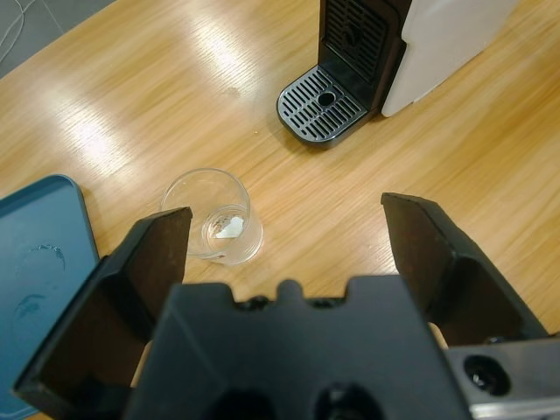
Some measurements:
How far does the camera sit from point 61,357? I need it in inches. Roughly is fine. Leave out the unit. -> 2
In the actual world, the round metal drip tray @ 320,107 is how far from point 444,46? I need it in inches. Roughly is fine. Leave out the unit. -> 5
What's the camera's distance to the round metal drip tray @ 320,107? I need it in inches. Roughly is fine. Leave out the unit. -> 11
How much distance separates the camera from point 408,227? I need it in inches. Roughly is fine. Leave out the unit. -> 4
